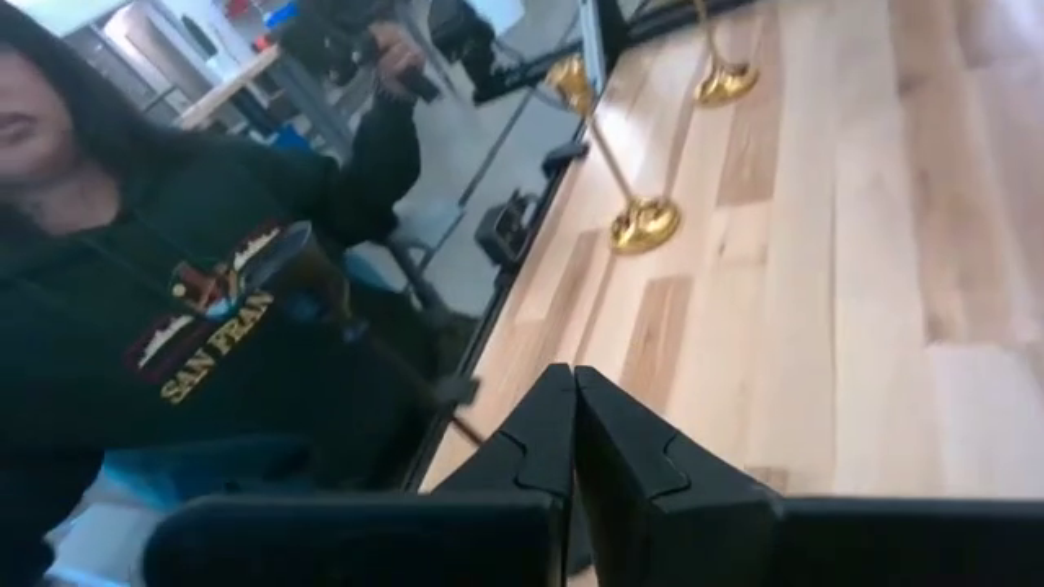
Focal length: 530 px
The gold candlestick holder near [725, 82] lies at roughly 0.546 metres from the camera.
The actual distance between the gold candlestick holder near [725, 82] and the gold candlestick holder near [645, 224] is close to 0.211 metres.
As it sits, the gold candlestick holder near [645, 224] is 0.153 metres tall.
